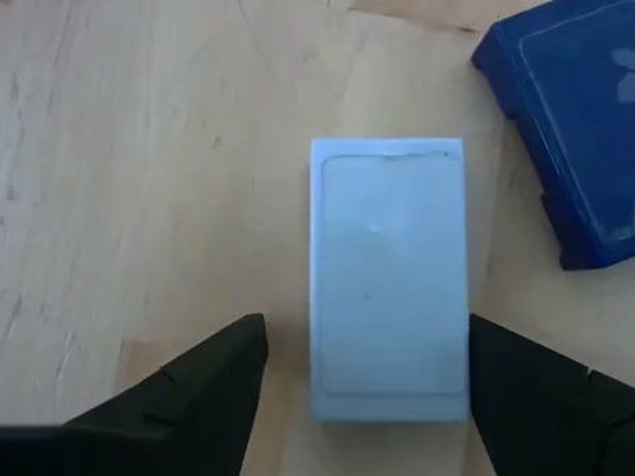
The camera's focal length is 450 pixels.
Question: What vertical offset, in the gripper frame, lies between the glossy dark blue rectangular block near [568, 57] and the gripper's approach axis? Reply in plain English.
Answer: That's 2.5 in up, gripper frame.

Question: If the end effector should aim straight at the white block near [389, 255], what in-plane move is needed? Reply in plain English.
Answer: Move 0.2 in right and 0.9 in up.

Question: Is the glossy dark blue rectangular block near [568, 57] leftward or rightward of the gripper? Reply in plain English.
Answer: Right, as far as I can tell.

Question: From where this photo was taken, how far away is the white block near [389, 255]? Reply in plain English.
Answer: Looks like 3.8 in.

